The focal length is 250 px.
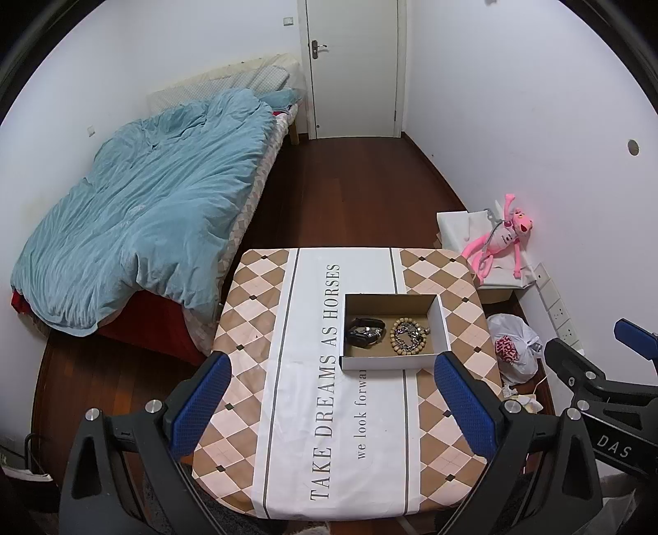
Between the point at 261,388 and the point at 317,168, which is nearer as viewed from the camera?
the point at 261,388

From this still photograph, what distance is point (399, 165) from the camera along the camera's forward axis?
1827 mm

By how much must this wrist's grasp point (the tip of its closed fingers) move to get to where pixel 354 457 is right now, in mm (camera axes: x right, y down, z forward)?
(38, 248, 197)

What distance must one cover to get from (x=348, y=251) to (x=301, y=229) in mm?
805

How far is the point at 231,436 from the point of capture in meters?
0.35

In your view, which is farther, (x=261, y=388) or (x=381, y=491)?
(x=261, y=388)

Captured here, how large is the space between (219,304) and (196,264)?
115 millimetres

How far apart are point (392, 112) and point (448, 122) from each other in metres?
0.97

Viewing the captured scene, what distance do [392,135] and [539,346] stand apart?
7.654 feet

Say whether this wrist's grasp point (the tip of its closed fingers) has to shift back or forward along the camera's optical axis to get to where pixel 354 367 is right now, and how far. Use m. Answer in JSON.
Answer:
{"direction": "forward", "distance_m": 0.281}

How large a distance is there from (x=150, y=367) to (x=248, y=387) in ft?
2.60

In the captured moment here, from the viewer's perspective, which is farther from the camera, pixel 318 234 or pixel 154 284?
pixel 318 234

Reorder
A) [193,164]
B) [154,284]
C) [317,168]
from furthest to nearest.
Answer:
[317,168], [193,164], [154,284]

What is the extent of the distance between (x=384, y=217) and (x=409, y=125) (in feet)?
4.39

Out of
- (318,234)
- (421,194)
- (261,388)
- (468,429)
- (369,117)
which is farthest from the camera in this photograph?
(369,117)

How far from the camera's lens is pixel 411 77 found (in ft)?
5.30

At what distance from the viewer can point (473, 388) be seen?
0.260 feet

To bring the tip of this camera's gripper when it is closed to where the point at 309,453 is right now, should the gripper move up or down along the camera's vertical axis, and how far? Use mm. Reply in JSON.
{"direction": "down", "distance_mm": 243}

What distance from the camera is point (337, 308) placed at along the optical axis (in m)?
0.51

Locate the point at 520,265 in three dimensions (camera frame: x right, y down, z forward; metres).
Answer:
(0.782, -0.060, 0.821)

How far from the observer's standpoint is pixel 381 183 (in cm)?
164.4

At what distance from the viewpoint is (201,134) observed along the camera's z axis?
43.66 inches

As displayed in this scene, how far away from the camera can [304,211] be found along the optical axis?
1.46 meters

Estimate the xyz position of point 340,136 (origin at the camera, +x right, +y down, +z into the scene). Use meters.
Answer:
(0.097, -1.441, 2.247)

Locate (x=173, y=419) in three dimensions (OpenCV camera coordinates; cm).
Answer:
(-5.2, 4.6, 6.2)

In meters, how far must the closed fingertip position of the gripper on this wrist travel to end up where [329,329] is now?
0.35

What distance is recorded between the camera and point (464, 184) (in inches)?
50.51
